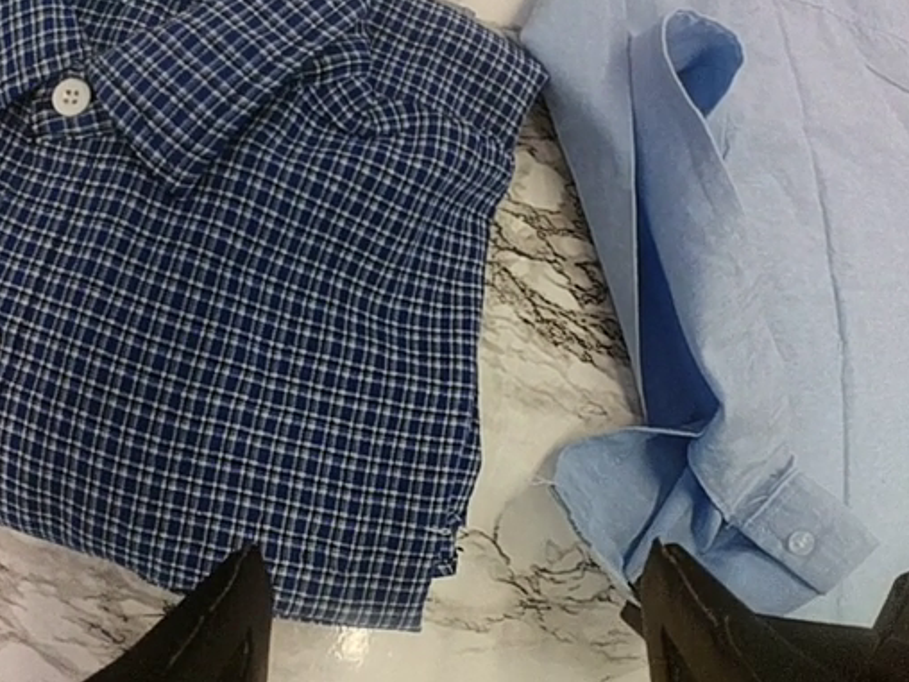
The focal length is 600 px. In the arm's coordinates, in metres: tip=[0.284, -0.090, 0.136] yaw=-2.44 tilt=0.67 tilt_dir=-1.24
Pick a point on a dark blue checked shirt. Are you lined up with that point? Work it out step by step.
Dark blue checked shirt: at (215, 271)
Spot straight below the gripper: (380, 498)
Gap right in the picture ~ -0.049 m
Gap up in the picture ~ 0.065 m
Picture right, in the arm's axes = (cos(yaw), sin(yaw)) = (cos(-2.44), sin(-2.44)) = (-0.764, -0.645)
Picture up, in the arm's axes = (-sin(yaw), cos(yaw)) = (0.645, -0.764)
Move = gap right * picture right + gap up * picture up = -0.049 * (-0.764, -0.645) + 0.065 * (0.645, -0.764) = (0.079, -0.018) m
Goal = tip + move = (0.284, -0.090) + (0.079, -0.018) = (0.363, -0.108) m
Distance to move = sqrt(0.079**2 + (-0.018)**2) = 0.081 m
Lined up (within 0.02 m)? 0.081 >= 0.02, so no
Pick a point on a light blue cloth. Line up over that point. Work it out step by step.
Light blue cloth: at (788, 136)
Spot straight below the gripper: (380, 498)
Gap right in the picture ~ 0.242 m
Gap up in the picture ~ 0.167 m
Picture right, in the arm's axes = (cos(yaw), sin(yaw)) = (cos(-2.44), sin(-2.44)) = (-0.764, -0.645)
Picture up, in the arm's axes = (-sin(yaw), cos(yaw)) = (0.645, -0.764)
Move = gap right * picture right + gap up * picture up = 0.242 * (-0.764, -0.645) + 0.167 * (0.645, -0.764) = (-0.077, -0.284) m
Goal = tip + move = (0.284, -0.090) + (-0.077, -0.284) = (0.207, -0.374) m
Distance to move = sqrt((-0.077)**2 + (-0.284)**2) = 0.294 m
Lined up already (within 0.02 m)? 0.294 >= 0.02, so no
